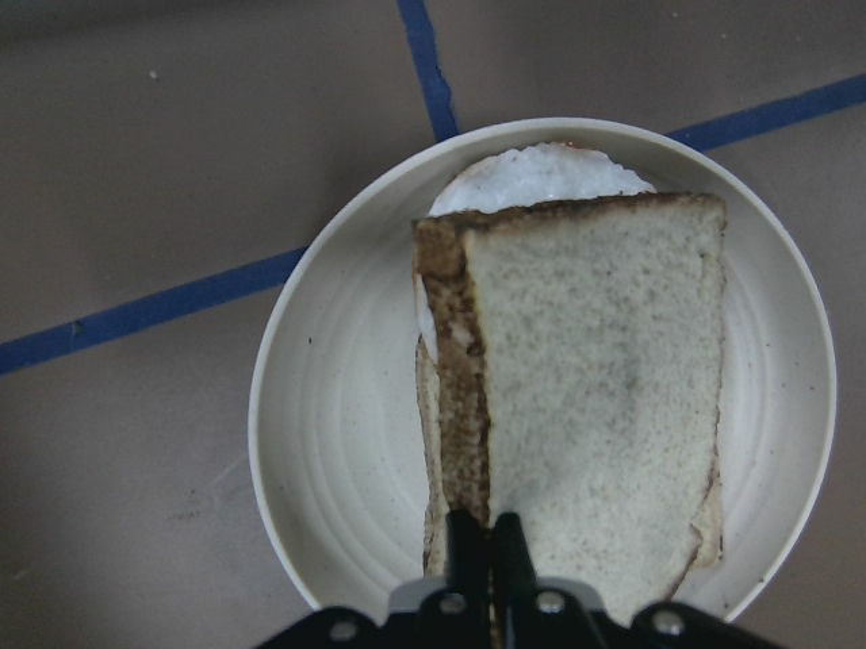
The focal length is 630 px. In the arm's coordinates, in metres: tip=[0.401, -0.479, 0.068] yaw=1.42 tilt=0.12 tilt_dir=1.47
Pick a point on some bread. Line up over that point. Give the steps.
Bread: pixel (570, 391)
Where the gripper would land: (445, 460)
Offset right in the picture ≈ 0.023 m
Offset up in the picture ≈ 0.040 m
Picture right, in the arm's axes = (cos(yaw), sin(yaw)) = (cos(1.42), sin(1.42)) = (0.150, 0.989)
Picture up, in the arm's axes = (-sin(yaw), cos(yaw)) = (-0.989, 0.150)
Move = offset right * picture right + offset up * picture up = 0.023 * (0.150, 0.989) + 0.040 * (-0.989, 0.150) = (-0.036, 0.029) m
Target = tip + move = (0.401, -0.479) + (-0.036, 0.029) = (0.365, -0.450) m
Length of the move = sqrt((-0.036)^2 + 0.029^2) = 0.046 m
Lined up before the move (within 0.02 m)? 0.046 >= 0.02, so no
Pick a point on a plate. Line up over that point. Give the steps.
Plate: pixel (334, 425)
Where the gripper would land: (445, 460)
Offset right in the picture ≈ -0.039 m
Offset up in the picture ≈ 0.018 m
Picture right, in the arm's axes = (cos(yaw), sin(yaw)) = (cos(1.42), sin(1.42)) = (0.150, 0.989)
Picture up, in the arm's axes = (-sin(yaw), cos(yaw)) = (-0.989, 0.150)
Move = offset right * picture right + offset up * picture up = -0.039 * (0.150, 0.989) + 0.018 * (-0.989, 0.150) = (-0.024, -0.036) m
Target = tip + move = (0.401, -0.479) + (-0.024, -0.036) = (0.377, -0.515) m
Length of the move = sqrt((-0.024)^2 + (-0.036)^2) = 0.043 m
Lined up before the move (within 0.02 m)? 0.043 >= 0.02, so no
